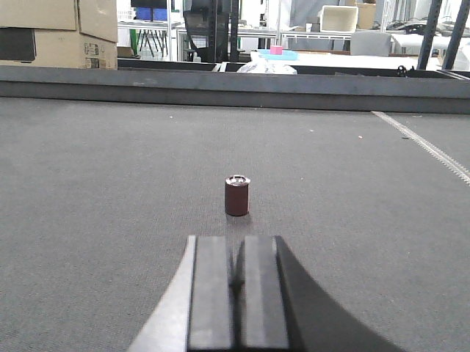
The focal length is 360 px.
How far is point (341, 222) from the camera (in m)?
0.432
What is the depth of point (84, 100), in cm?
89.9
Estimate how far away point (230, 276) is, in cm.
9.4
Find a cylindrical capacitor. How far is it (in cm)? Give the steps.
Location: (236, 195)
Opposite edges: (237, 174), (237, 215)
Size in the image = 215 - 174 = 41 px
True size: about 5.0 cm
Distance = focal length * true size / size in the image = 360 * 5.0 / 41 = 43.9 cm
